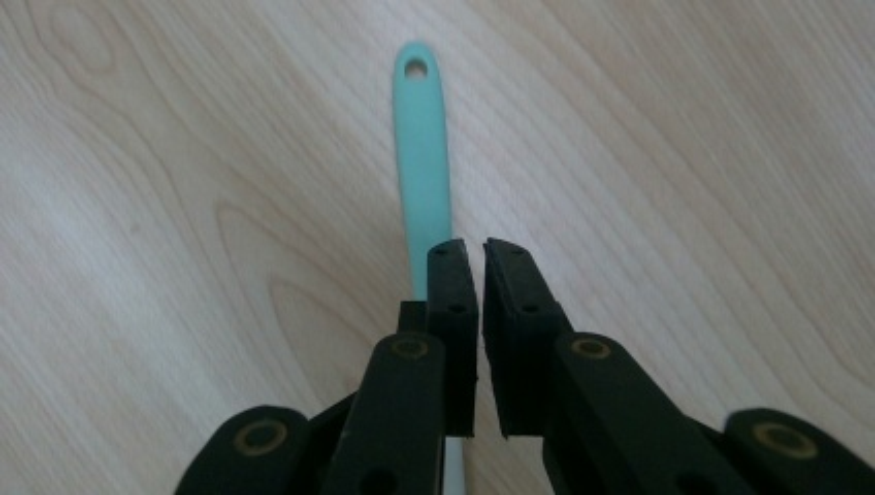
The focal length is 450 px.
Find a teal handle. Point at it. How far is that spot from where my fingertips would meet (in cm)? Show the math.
Where the fingertips would meet: at (472, 273), depth: about 11.2 cm
Teal handle: at (417, 95), depth: about 13.5 cm
Ahead = object depth - fingertip depth = 13.5 - 11.2 = 2.3 cm
Right of the fingertips: about -1.4 cm
Down from the fingertips: about -5.2 cm
Distance = sqrt(ahead^2 + right^2 + down^2) = sqrt(2.3^2 + (-1.4)^2 + (-5.2)^2) = 5.9 cm
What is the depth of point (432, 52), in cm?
13.7
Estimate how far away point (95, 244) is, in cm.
13.7
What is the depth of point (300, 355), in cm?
13.9
